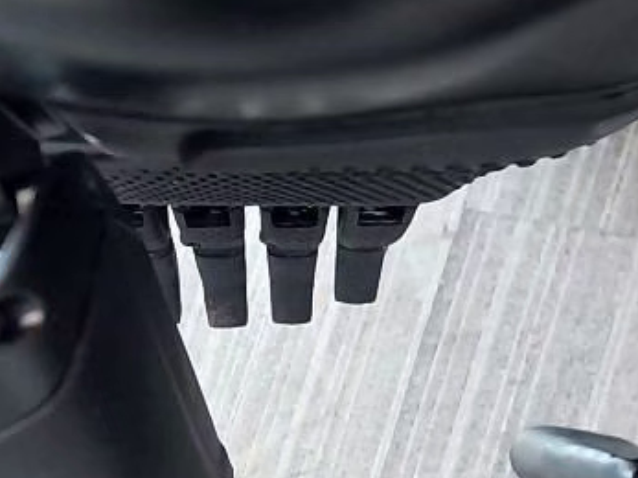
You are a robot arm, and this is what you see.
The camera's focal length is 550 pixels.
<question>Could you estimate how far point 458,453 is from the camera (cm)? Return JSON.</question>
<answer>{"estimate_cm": 58.1}</answer>
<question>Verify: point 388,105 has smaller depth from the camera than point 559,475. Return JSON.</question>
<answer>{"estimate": true}</answer>
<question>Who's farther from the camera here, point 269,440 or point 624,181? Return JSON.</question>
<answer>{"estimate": "point 269,440"}</answer>
